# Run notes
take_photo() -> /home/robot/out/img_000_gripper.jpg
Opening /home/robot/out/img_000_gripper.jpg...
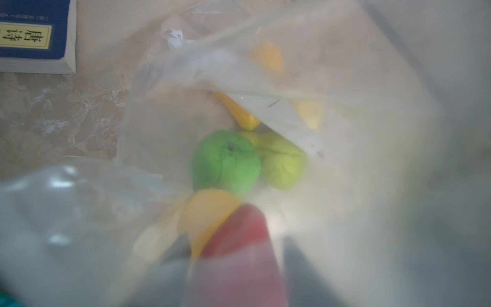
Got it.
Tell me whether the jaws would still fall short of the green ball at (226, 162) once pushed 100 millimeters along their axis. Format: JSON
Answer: {"result": false}
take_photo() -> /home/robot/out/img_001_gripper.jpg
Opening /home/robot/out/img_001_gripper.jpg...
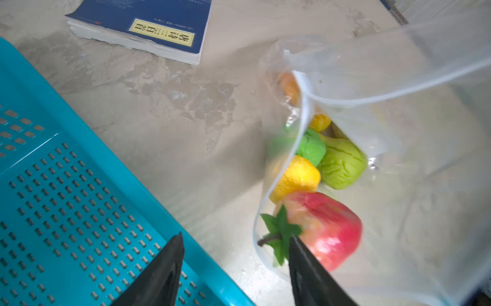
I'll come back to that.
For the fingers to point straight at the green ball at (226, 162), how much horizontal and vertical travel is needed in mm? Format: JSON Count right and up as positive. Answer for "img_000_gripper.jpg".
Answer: {"right_mm": -8, "up_mm": 2}
